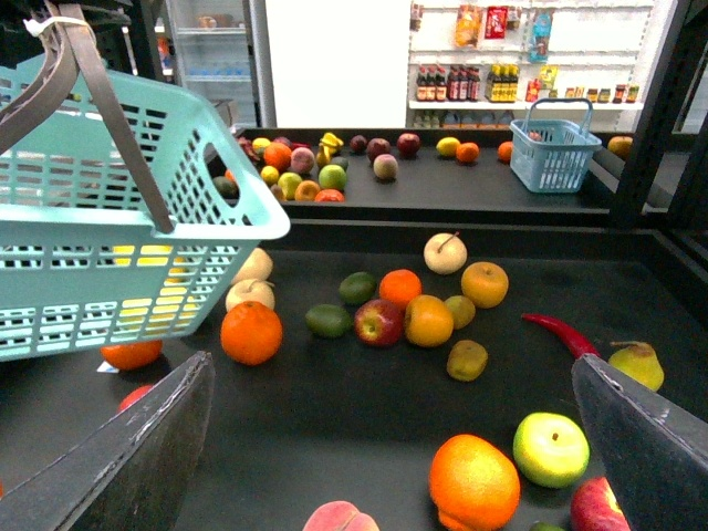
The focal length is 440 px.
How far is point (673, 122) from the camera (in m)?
0.86
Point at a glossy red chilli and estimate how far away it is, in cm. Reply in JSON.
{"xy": [560, 333], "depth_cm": 74.6}
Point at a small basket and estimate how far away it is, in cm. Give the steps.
Location: (558, 154)
Edge pixels: (512, 146), (601, 146)
Span in the image = 601 - 512 = 89 px
Real span ≈ 28.5 cm
Distance from the camera = focal length * real span / span in the image = 440 * 28.5 / 89 = 140.9 cm
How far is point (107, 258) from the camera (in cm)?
36.1
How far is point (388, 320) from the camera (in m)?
0.71
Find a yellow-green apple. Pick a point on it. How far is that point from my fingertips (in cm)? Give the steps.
Where the fingertips would meet: pixel (388, 369), depth ≈ 10.0 cm
Yellow-green apple: pixel (550, 448), depth ≈ 51.2 cm
Forward = object depth - fingertip depth = 51.2 - 10.0 = 41.2 cm
Right of the fingertips ≈ 22.2 cm
Down from the fingertips ≈ 18.6 cm
Straight-line distance = sqrt(forward^2 + right^2 + down^2) = sqrt(41.2^2 + 22.2^2 + 18.6^2) = 50.4 cm
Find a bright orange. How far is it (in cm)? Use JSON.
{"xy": [251, 333], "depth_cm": 67.0}
